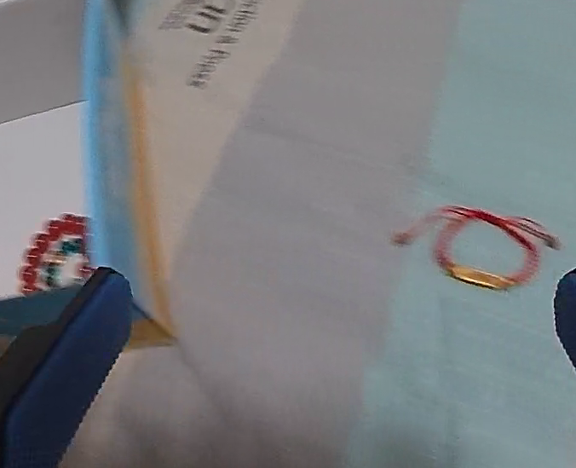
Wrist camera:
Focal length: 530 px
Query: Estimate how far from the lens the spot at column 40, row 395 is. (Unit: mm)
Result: 81mm
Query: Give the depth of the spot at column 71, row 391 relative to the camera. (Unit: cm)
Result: 9.1cm
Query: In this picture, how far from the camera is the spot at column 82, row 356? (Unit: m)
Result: 0.097m
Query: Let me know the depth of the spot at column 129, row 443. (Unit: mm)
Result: 310mm
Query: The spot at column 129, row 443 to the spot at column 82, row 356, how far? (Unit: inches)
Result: 9.8in
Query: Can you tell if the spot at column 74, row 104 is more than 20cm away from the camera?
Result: yes
